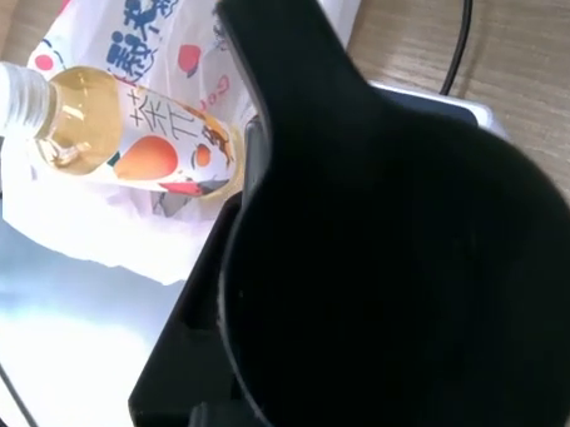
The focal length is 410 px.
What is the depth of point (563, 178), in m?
0.231
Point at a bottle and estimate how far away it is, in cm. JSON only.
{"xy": [117, 135], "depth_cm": 25.5}
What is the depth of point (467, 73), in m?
0.266
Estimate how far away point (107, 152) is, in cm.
25.3
